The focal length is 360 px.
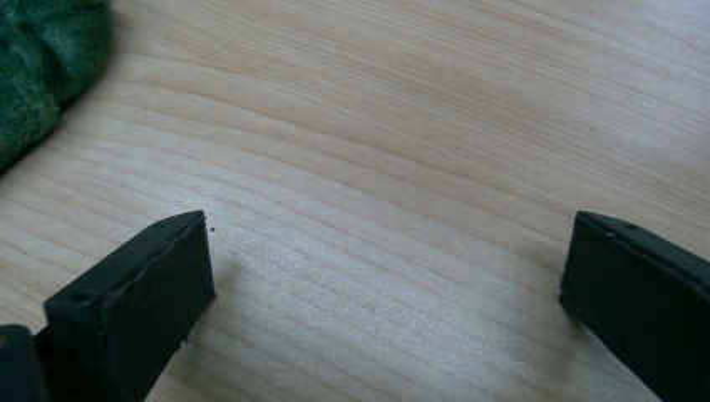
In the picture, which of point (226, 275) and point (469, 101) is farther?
point (469, 101)

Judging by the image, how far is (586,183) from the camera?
0.110 m

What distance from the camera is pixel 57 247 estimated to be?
0.098 m

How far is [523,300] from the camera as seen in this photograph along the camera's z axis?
0.310 feet

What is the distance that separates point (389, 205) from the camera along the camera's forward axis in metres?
0.106

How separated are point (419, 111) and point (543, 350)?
0.259 ft

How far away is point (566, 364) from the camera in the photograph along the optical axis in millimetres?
88

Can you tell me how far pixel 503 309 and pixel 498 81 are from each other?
80 mm

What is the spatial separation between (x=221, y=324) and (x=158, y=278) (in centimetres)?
3.1

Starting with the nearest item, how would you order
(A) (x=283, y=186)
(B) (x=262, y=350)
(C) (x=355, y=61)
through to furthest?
(B) (x=262, y=350) → (A) (x=283, y=186) → (C) (x=355, y=61)

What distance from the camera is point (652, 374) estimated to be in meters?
0.064

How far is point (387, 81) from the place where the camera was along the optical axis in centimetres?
12.8

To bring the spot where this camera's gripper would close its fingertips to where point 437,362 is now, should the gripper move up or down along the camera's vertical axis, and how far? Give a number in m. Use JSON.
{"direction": "down", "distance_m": 0.030}

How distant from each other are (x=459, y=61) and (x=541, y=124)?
1.47 inches

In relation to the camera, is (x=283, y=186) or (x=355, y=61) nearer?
(x=283, y=186)

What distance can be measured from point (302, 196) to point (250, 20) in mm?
82

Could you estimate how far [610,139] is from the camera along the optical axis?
0.118 meters

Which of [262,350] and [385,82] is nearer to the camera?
[262,350]

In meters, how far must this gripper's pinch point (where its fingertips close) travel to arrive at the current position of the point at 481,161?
0.037

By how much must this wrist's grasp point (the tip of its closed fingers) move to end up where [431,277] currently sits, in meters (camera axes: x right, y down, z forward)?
(0.012, 0.012, -0.015)

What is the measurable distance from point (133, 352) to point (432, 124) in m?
0.100

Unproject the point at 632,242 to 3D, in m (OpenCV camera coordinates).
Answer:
(0.052, 0.008, 0.068)

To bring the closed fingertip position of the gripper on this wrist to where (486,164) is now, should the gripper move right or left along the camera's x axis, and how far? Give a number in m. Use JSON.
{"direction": "right", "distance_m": 0.032}

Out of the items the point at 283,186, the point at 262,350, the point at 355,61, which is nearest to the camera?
the point at 262,350

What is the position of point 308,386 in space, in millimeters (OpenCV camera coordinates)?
(-10, 42, 83)

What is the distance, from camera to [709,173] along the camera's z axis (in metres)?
0.112

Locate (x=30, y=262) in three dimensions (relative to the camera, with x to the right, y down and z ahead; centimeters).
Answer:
(-8.6, 1.6, 9.6)
